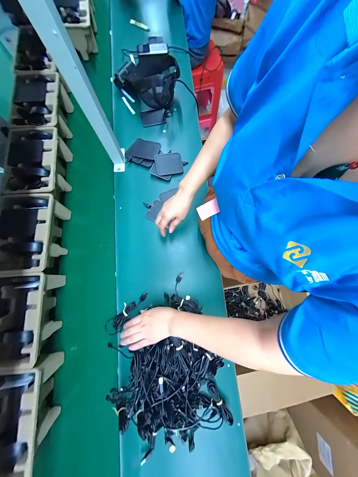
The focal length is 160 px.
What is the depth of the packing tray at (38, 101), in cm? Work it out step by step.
Edges: (17, 74), (72, 138)
Real size ~ 30.4 cm
Apparent size = sqrt((72 - 17)**2 + (138 - 74)**2) = 84 px
Depth = focal length * real size / apparent size = 160 * 30.4 / 84 = 57.9 cm
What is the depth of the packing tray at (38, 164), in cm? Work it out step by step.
Edges: (6, 160), (72, 160)
Real size ~ 22.0 cm
Apparent size = 72 - 6 = 66 px
Depth = focal length * real size / apparent size = 160 * 22.0 / 66 = 53.3 cm
